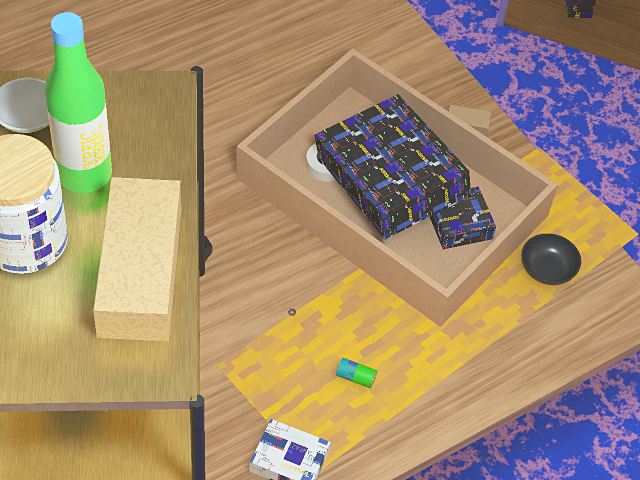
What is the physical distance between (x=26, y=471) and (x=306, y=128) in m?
0.784

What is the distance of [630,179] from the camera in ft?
10.818

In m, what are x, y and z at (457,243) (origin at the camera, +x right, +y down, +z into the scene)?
(0.196, 0.005, 2.054)

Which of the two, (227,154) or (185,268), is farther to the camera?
(227,154)

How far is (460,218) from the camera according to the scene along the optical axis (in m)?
2.051

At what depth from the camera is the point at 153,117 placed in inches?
64.12

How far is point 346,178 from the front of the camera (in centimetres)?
203.2

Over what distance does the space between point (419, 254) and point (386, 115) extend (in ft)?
0.685

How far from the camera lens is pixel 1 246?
57.23 inches

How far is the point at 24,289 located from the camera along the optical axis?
58.48 inches

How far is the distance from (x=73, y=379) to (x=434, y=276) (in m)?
0.731

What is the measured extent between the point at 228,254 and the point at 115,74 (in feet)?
1.447

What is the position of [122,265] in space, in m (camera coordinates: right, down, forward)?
(-0.198, 0.026, 1.446)

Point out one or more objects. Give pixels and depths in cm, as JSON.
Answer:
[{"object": "bottle", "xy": [77, 110], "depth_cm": 145.0}]

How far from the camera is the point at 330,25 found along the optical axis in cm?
230.3

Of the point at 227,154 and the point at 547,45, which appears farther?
the point at 547,45

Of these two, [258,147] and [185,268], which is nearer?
[185,268]

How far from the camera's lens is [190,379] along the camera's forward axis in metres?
1.436
